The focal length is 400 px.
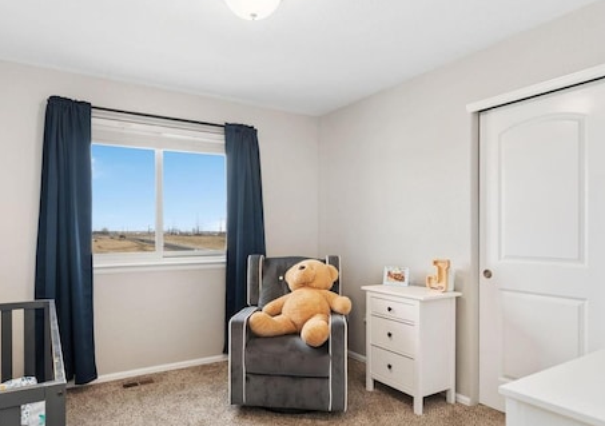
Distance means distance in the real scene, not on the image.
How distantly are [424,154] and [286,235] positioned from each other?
1.48 m

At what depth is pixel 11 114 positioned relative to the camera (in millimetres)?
2658

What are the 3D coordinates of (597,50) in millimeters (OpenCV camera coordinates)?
(1492, -816, 2238)

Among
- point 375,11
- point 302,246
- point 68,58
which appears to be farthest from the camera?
point 302,246

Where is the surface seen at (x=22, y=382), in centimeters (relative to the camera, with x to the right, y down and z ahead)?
(-142, 86, 187)

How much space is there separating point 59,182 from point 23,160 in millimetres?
271

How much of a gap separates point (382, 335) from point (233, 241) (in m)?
1.46

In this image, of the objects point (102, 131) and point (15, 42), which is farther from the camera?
point (102, 131)

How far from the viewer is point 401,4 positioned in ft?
7.24

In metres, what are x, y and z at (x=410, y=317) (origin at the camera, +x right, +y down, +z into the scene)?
(0.70, 0.68, 2.62)

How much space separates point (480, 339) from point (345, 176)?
1788mm

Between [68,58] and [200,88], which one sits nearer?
[68,58]

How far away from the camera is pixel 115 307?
298 centimetres

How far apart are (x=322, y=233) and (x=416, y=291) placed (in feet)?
4.76

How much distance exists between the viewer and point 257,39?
2.53 m

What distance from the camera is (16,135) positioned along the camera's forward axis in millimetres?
2669

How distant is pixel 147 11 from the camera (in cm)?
217

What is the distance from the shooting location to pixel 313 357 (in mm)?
2416

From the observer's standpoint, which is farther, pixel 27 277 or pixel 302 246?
pixel 302 246

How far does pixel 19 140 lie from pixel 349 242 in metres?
2.71

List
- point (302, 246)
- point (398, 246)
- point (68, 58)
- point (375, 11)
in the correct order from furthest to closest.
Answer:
point (302, 246)
point (398, 246)
point (68, 58)
point (375, 11)

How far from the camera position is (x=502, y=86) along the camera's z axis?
2.64m

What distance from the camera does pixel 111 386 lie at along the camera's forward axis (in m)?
2.80
